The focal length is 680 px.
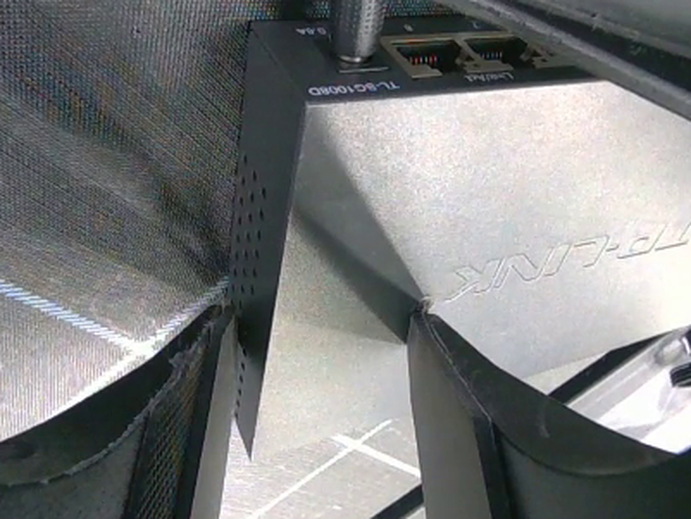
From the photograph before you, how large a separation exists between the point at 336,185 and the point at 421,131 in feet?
0.052

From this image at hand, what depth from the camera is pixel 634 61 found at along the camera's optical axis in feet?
0.280

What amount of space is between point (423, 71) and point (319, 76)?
1.7 cm

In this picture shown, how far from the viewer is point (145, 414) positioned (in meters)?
0.087

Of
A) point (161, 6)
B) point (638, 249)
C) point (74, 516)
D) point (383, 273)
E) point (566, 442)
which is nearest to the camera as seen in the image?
point (74, 516)

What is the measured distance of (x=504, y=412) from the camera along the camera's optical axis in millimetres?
88

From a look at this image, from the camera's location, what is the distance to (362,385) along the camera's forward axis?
0.157m

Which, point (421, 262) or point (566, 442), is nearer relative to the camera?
point (566, 442)

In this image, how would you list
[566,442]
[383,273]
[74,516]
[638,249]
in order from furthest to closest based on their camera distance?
[638,249] > [383,273] > [566,442] > [74,516]

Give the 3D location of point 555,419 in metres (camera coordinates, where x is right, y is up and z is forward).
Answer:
(0.026, -0.020, 0.086)

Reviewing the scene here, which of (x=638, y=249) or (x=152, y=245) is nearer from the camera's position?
(x=152, y=245)

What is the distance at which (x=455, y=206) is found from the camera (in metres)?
0.124

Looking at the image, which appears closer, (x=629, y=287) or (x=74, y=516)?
(x=74, y=516)

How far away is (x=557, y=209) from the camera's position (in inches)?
5.44

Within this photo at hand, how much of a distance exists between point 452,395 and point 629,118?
6.7cm

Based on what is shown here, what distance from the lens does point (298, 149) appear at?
0.334 feet

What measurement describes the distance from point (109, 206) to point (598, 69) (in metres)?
0.086

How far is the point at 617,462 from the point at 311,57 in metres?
0.071

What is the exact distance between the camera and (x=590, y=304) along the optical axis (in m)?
0.173

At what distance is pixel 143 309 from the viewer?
0.480 feet

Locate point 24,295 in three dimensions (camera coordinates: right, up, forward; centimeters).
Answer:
(-6.2, -0.7, 13.0)

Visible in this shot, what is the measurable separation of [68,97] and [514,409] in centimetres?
8.1

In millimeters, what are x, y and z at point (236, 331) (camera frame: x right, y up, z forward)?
(-24, -16, 148)
